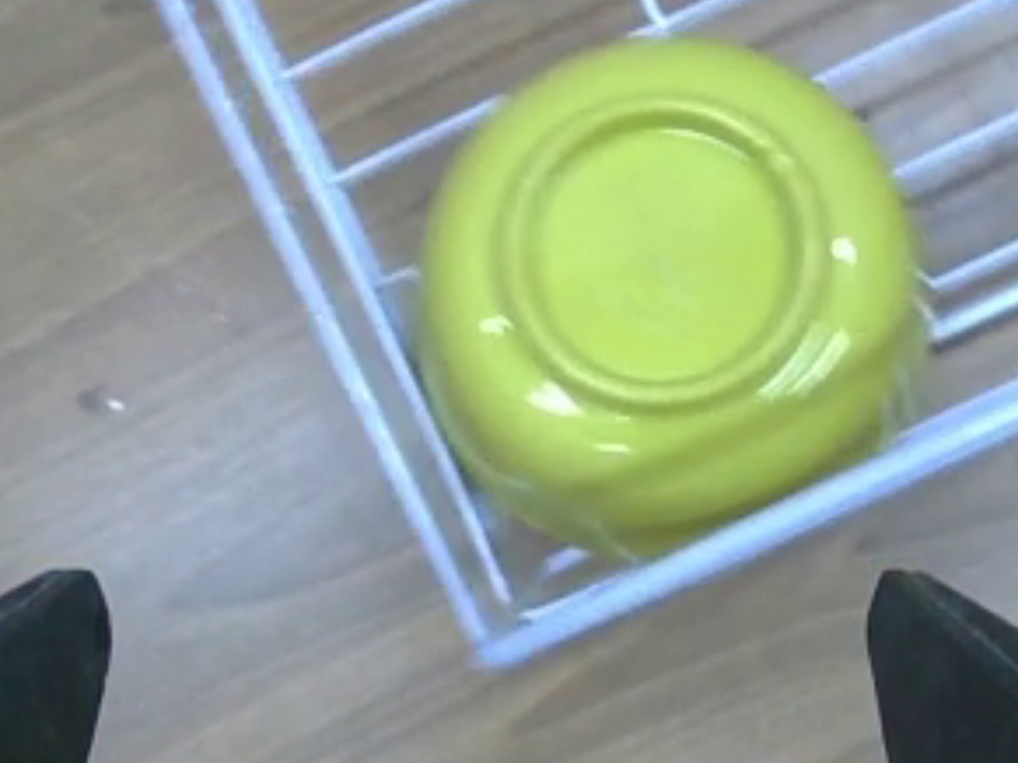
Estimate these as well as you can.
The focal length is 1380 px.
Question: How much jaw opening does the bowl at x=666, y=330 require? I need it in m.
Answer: About 0.097 m, judging by the image.

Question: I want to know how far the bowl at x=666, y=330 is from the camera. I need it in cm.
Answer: I'd say 25.3 cm.

